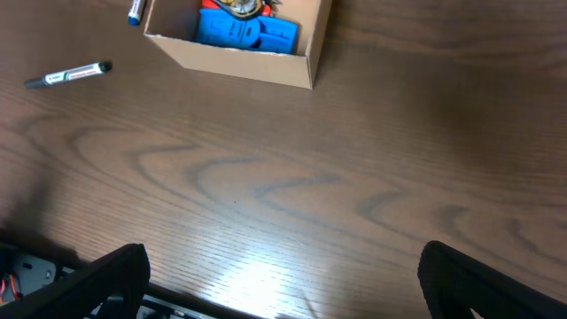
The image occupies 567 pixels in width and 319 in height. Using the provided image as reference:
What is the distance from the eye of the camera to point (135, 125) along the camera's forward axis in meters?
0.421

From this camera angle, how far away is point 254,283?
0.373 metres

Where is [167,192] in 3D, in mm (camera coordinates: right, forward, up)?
(-159, 403, -48)

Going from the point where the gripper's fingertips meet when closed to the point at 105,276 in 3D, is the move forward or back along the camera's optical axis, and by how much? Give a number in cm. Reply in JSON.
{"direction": "back", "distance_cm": 1.9}

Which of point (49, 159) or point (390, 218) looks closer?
point (390, 218)

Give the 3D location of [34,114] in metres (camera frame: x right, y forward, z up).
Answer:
(-0.387, 0.448, 0.069)

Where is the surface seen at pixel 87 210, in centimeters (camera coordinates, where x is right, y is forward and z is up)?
(-28.4, 41.8, -7.6)

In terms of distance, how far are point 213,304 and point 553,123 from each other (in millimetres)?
481

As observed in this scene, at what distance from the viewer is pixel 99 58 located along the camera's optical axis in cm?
44.2

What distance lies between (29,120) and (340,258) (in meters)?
0.514

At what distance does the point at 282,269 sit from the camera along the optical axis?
0.370m

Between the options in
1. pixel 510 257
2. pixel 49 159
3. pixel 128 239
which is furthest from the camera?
pixel 49 159

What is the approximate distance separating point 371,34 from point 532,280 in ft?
1.166

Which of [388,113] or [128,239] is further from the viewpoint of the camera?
[128,239]

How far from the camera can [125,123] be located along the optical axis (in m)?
0.424

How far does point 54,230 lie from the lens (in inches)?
16.64

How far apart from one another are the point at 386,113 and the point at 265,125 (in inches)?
6.31

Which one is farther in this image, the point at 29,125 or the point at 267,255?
the point at 29,125

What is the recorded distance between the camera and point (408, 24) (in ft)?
1.247

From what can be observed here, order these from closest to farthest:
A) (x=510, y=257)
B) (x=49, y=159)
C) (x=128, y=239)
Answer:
1. (x=510, y=257)
2. (x=128, y=239)
3. (x=49, y=159)

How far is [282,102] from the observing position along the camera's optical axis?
1.290ft

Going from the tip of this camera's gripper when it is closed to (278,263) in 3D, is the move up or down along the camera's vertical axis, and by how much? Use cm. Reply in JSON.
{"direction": "down", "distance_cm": 10.1}

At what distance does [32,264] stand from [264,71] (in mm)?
407

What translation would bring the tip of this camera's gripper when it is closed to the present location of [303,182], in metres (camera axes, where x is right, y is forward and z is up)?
(0.030, 0.283, 0.003)

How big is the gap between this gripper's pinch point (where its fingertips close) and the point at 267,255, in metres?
0.295

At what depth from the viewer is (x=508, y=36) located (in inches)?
14.19

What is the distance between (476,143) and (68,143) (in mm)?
571
